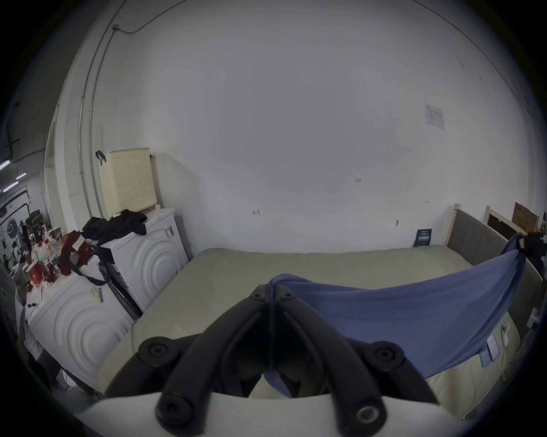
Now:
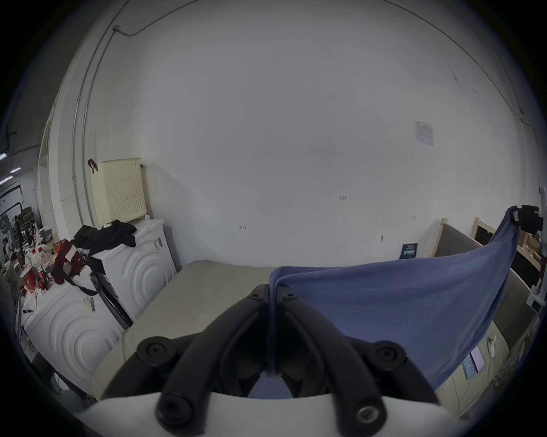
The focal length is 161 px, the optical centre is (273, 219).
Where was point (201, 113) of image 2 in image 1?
[210, 100]
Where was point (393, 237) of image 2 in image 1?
[407, 222]
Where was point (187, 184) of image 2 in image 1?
[198, 171]
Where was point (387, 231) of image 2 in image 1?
[401, 215]
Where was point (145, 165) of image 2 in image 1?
[155, 155]
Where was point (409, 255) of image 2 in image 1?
[424, 241]
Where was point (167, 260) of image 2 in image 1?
[178, 249]
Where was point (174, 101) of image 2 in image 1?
[182, 90]
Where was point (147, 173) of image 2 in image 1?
[157, 163]
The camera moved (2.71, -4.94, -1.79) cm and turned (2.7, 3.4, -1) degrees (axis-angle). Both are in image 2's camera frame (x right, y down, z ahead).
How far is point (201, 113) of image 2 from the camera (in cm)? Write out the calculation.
Match in image 1: (210, 100)
Lens distortion: too large to triangulate
Depth by eye ≈ 84.5 cm
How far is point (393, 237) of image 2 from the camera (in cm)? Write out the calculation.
Match in image 1: (407, 222)
Lens distortion: too large to triangulate
Depth by eye ≈ 96.8 cm
